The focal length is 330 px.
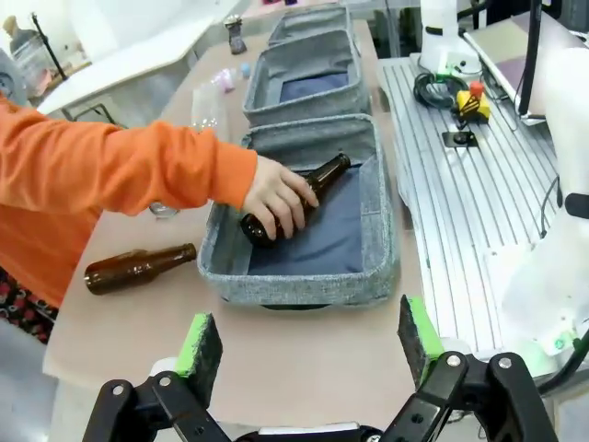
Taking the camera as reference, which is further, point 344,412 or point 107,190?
point 107,190

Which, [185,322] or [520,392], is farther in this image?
[185,322]

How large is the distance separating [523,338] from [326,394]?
0.321 metres

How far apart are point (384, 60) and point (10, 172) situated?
112.4cm

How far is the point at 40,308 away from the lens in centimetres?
116.9

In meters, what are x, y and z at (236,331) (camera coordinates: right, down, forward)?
(-0.073, 0.131, 0.400)

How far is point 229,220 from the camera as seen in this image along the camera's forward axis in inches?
18.20

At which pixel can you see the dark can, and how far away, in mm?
[235, 35], 953 mm

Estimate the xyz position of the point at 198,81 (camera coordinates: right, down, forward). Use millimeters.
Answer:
(-295, -443, 928)

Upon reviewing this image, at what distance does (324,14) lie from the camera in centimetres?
92.5

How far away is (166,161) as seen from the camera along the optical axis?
1.225 ft

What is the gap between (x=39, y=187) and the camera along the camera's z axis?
351 mm

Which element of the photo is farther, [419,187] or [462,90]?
[462,90]

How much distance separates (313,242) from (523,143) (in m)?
0.612

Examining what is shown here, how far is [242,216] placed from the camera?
19.52 inches

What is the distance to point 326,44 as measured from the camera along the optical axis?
2.320ft

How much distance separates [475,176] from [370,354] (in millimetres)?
488

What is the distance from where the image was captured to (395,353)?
1.110 feet
